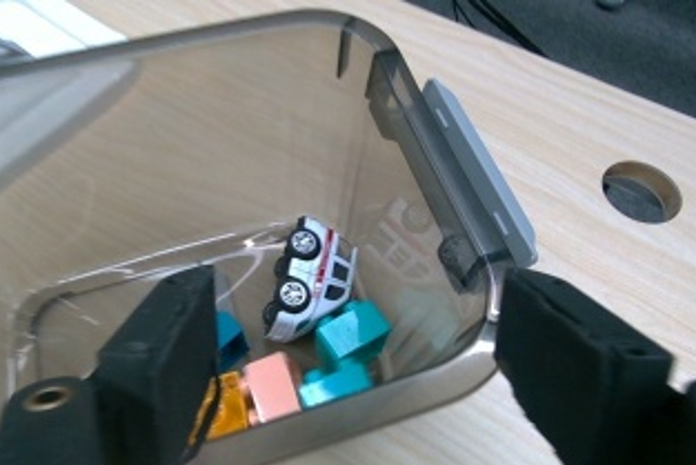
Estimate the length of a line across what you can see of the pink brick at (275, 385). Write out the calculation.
Real size ≈ 2.2 cm
Edges: (249, 392), (297, 380)
Size in pixels = √((297 − 249)² + (392 − 380)²) = 49 px
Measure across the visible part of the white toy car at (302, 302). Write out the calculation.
Real size ≈ 6.2 cm
Edges: (285, 341), (334, 232)
Size in pixels = √((334 − 285)² + (341 − 232)²) = 120 px
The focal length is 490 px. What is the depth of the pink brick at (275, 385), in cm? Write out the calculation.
Distance from the camera = focal length × real size ÷ size in pixels = 490 × 2.2 ÷ 49 = 22.0 cm
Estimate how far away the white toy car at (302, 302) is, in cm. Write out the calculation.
Distance from the camera = focal length × real size ÷ size in pixels = 490 × 6.2 ÷ 120 = 25.3 cm
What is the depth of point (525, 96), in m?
0.35
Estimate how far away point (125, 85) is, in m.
0.20
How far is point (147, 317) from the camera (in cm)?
8.1
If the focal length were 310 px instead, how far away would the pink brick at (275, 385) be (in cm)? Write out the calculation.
Distance from the camera = focal length × real size ÷ size in pixels = 310 × 2.2 ÷ 49 = 13.9 cm
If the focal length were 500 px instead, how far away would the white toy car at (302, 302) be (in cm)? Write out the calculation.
Distance from the camera = focal length × real size ÷ size in pixels = 500 × 6.2 ÷ 120 = 25.8 cm
